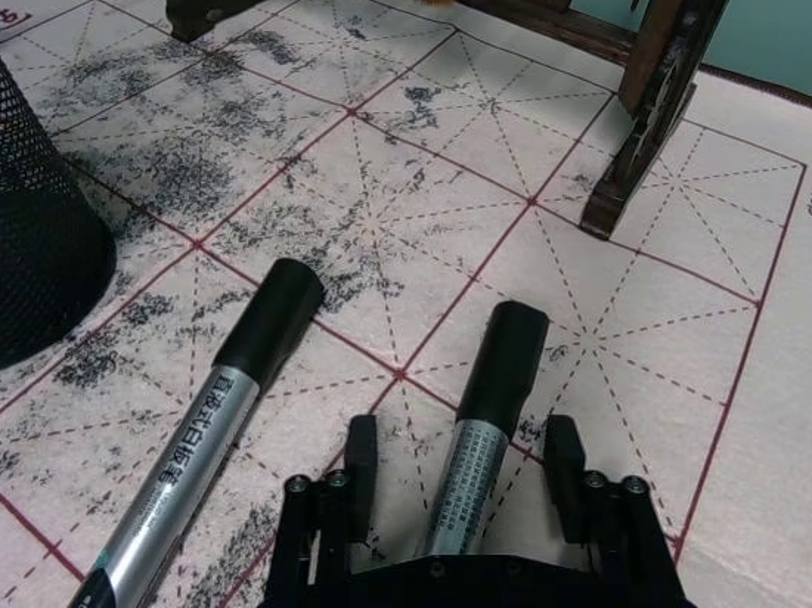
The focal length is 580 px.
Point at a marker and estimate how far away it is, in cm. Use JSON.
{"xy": [272, 323], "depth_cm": 19.6}
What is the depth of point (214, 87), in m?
0.298
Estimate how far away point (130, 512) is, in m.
0.158
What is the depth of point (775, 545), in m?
0.170
